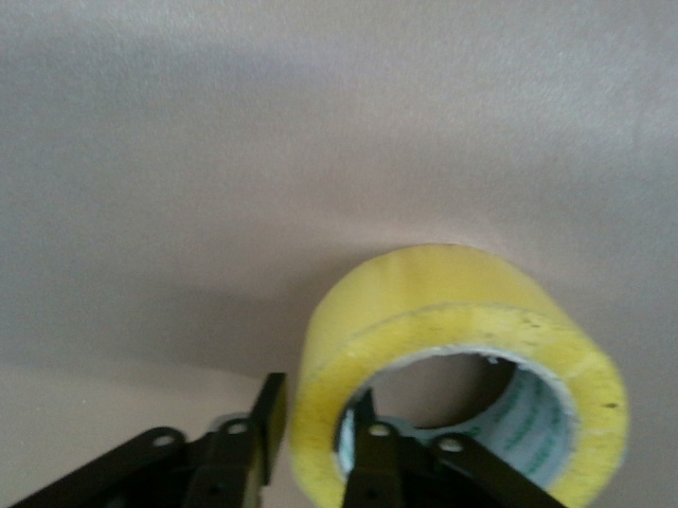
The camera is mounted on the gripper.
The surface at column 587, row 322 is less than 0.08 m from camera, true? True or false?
false

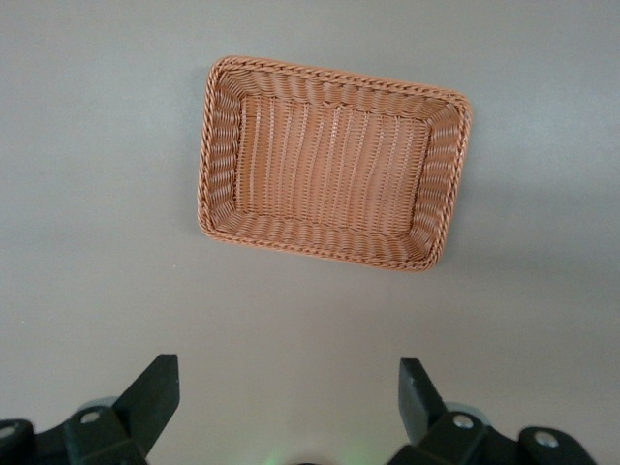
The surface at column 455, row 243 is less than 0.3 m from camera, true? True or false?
false

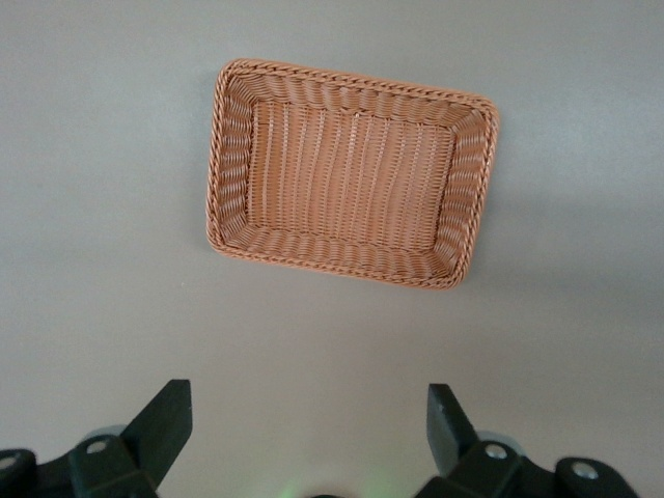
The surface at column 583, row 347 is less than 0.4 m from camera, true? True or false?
false

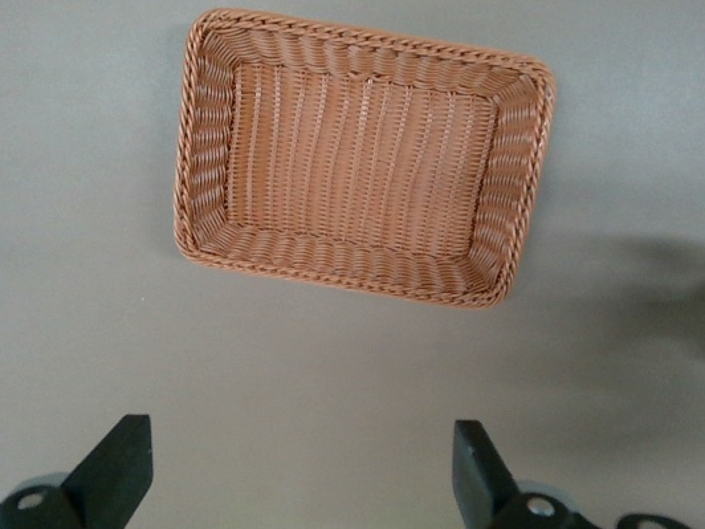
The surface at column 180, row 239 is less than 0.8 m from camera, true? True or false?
true

